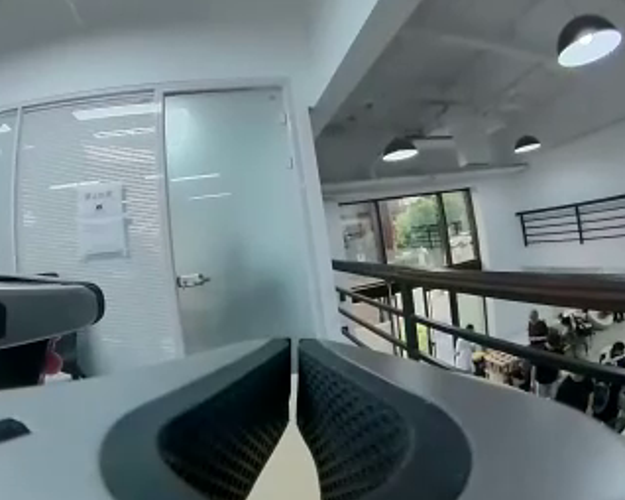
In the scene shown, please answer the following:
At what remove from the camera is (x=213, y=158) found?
1.910 metres

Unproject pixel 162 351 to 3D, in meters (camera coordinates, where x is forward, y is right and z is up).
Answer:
(1.852, -0.999, -0.705)

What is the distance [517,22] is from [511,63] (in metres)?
1.076

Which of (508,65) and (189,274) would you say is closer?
(189,274)

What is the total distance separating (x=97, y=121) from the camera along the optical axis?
1.667m

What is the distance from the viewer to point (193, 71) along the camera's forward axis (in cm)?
182.5

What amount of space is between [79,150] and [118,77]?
612 mm

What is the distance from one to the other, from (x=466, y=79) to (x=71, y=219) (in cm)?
551.7

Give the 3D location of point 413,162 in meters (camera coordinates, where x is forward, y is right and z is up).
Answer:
(5.410, 1.979, 1.658)

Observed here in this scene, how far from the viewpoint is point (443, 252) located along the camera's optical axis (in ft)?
21.804

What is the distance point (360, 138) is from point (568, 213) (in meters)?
4.824

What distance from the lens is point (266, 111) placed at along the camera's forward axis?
1994mm

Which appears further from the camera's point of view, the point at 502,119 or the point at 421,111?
the point at 421,111

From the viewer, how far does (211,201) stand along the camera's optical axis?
1919 mm

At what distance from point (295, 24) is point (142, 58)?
1.255 meters

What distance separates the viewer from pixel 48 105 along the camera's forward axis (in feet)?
5.070

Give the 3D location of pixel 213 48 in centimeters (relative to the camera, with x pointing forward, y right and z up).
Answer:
(185.4, -75.6, 151.1)

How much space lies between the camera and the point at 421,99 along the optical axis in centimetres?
468.1

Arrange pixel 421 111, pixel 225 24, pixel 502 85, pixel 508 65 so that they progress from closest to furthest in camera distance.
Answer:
1. pixel 225 24
2. pixel 508 65
3. pixel 502 85
4. pixel 421 111

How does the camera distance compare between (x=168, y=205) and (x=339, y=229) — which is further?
(x=339, y=229)

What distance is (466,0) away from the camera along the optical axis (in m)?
2.389

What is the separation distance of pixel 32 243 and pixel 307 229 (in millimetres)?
1944

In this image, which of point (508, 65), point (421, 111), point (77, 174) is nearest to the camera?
point (77, 174)
